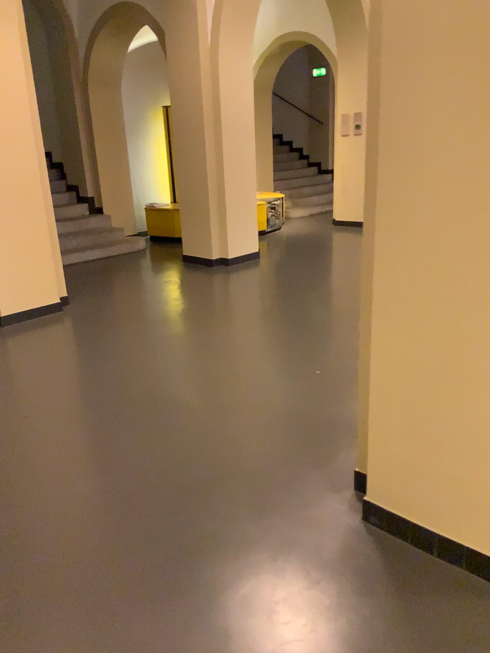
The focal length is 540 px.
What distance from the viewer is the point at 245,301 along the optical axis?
4.83 meters

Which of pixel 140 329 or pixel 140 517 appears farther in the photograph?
pixel 140 329

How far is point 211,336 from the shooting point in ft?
13.3

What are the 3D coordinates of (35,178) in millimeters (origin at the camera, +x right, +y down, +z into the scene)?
(-1729, -1170, 4484)

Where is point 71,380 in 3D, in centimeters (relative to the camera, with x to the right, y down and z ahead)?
(-109, 39, 342)

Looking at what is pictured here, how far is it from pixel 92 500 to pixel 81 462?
0.32 metres

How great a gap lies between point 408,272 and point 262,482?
115 cm

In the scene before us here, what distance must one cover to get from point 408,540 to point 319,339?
6.87 feet

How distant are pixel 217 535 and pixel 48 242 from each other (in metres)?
3.48

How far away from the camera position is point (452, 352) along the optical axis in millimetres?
1644

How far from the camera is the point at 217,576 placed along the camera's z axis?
5.97ft

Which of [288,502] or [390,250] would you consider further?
[288,502]

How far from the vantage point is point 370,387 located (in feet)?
6.72

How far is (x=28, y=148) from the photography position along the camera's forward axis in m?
4.40

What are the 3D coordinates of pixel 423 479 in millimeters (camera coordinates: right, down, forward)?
(609, 543, 1830)

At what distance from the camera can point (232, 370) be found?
347cm

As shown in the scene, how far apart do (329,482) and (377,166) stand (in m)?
1.32

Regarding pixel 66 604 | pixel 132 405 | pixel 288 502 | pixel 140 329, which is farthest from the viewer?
pixel 140 329

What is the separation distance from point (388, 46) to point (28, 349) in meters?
3.30

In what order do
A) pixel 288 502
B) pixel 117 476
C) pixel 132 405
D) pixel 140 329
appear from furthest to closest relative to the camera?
1. pixel 140 329
2. pixel 132 405
3. pixel 117 476
4. pixel 288 502

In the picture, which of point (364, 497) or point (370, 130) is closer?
point (370, 130)

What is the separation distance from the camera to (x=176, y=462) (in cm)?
251

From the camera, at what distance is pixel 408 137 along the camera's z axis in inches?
62.2
